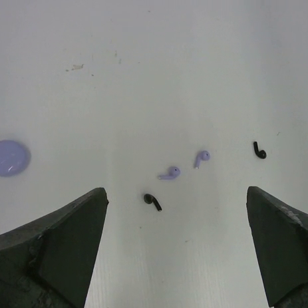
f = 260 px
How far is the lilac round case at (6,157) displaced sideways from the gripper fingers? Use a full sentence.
I need to move sideways to line up with the lilac round case at (6,157), and the move is 22.0 centimetres to the left.
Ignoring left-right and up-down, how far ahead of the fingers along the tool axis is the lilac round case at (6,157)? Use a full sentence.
Looking down the gripper's axis, the fingertips are behind the lilac round case at (6,157) by 13.5 centimetres.
